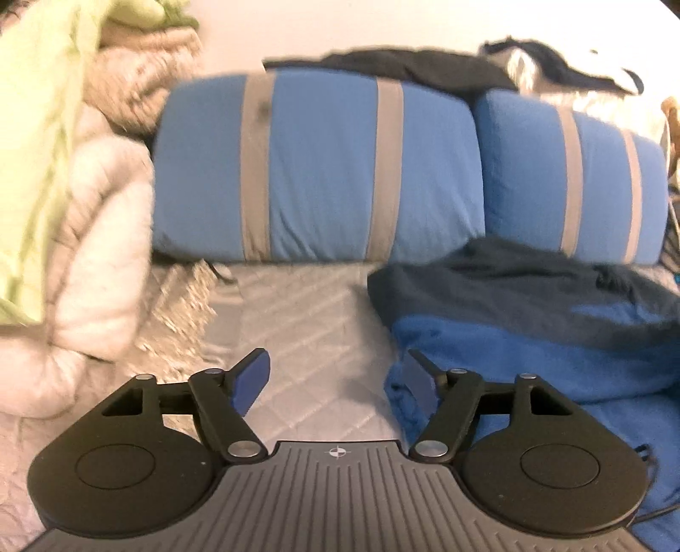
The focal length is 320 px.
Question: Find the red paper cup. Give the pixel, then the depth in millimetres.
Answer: This photo doesn't show any red paper cup.

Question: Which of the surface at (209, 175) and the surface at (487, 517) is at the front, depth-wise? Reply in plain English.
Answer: In the comparison between the surface at (209, 175) and the surface at (487, 517), the closer to the camera is the surface at (487, 517).

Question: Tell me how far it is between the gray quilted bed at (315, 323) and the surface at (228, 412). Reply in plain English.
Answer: Measured point to point, the gray quilted bed at (315, 323) and the surface at (228, 412) are 338mm apart.

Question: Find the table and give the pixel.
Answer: I can't see the table here.

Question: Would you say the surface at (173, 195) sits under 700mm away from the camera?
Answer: Yes.

